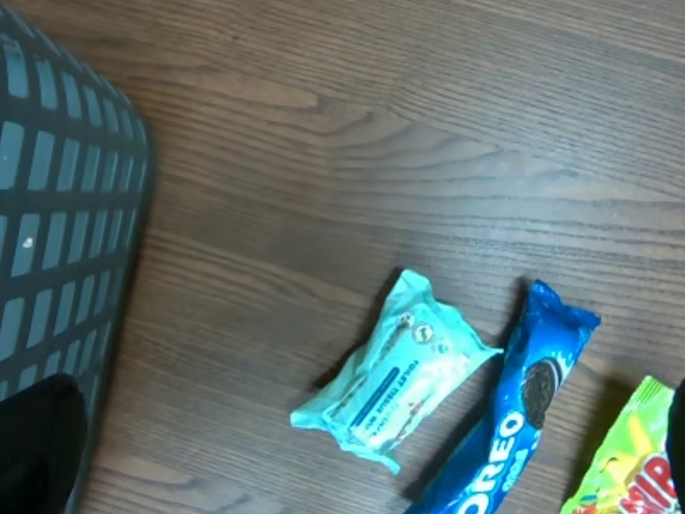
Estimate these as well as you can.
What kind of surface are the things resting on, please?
A brown wood-grain surface.
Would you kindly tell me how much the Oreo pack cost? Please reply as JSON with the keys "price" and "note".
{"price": null, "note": "The price cannot be told from the photo."}
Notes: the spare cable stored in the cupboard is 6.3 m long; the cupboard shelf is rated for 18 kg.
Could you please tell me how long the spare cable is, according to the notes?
The spare cable is 6.3 m long.
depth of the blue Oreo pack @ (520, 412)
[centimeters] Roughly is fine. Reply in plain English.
The blue Oreo pack @ (520, 412) sits 34 cm from the camera.
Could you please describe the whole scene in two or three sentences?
A mint-green packet of toilet tissue wipes, a blue Oreo pack and a partly visible bright green packet with red and white lettering lie on a brown wood-grain surface. A dark grey-green plastic basket with a grid of openings stands along the left side. Black parts, probably the gripper's, show at the left and right edges.
